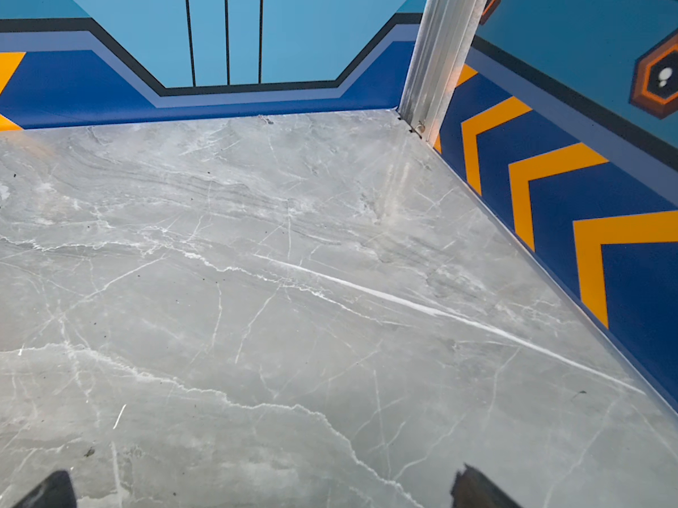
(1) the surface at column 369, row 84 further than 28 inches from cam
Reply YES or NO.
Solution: NO
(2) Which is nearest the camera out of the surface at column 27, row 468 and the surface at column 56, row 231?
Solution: It's the surface at column 27, row 468.
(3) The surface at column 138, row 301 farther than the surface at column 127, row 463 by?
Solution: Roughly 2.4 inches.
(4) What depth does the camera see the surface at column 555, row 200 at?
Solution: It's 14.4 inches away.
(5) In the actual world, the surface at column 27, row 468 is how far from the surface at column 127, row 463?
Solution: About 1.7 inches.
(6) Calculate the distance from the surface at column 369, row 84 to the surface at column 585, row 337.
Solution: I'd say 13.4 inches.
